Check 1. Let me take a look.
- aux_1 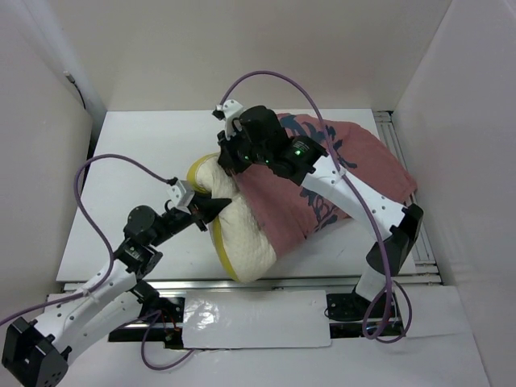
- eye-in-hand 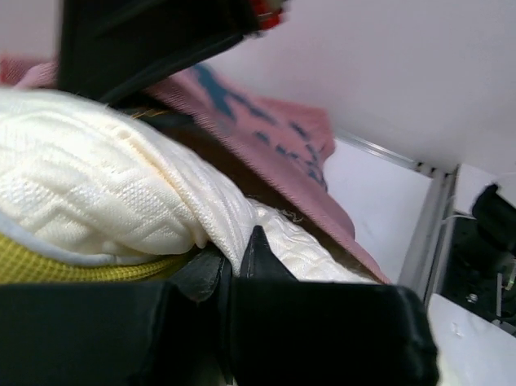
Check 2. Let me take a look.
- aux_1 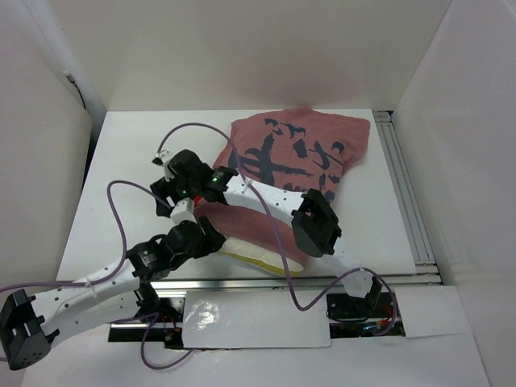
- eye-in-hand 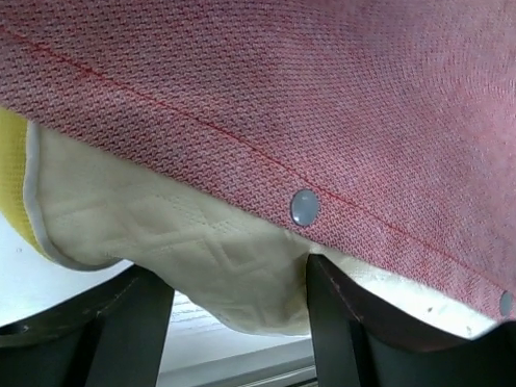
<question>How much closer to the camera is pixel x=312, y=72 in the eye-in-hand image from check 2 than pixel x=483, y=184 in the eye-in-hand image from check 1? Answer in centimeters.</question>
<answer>51.3</answer>
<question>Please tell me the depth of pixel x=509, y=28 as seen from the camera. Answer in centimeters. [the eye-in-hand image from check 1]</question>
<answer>54.9</answer>
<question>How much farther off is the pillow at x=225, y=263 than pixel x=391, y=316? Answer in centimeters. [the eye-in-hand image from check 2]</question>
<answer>3.6</answer>
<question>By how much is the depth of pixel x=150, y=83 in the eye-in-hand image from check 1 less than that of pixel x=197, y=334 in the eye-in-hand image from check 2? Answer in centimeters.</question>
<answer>10.9</answer>
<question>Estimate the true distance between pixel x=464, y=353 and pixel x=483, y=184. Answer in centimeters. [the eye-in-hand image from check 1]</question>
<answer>40.1</answer>
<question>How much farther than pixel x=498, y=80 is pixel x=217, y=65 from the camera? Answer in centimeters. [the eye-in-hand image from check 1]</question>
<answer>31.7</answer>
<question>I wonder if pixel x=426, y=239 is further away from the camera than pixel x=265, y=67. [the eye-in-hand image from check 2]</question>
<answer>Yes.</answer>
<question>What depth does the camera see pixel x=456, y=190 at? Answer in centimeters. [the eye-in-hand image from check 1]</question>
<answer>61.9</answer>
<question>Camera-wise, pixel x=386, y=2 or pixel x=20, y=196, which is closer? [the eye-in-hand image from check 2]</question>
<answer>pixel x=20, y=196</answer>
